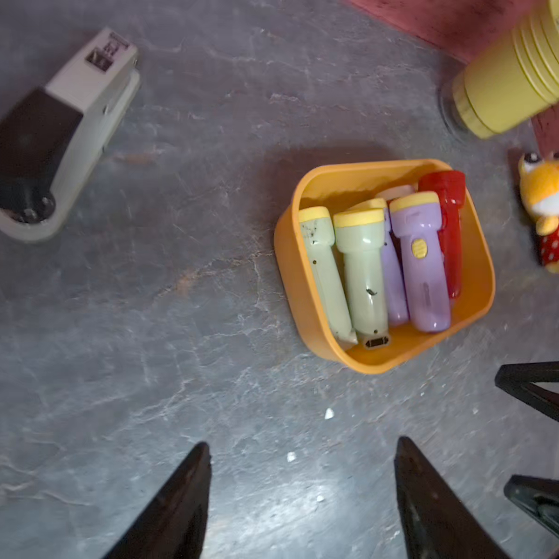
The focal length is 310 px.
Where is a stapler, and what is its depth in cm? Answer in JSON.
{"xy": [35, 160], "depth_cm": 16.7}
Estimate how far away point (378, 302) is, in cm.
28.3
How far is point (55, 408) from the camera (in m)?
0.196
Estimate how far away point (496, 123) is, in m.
0.453
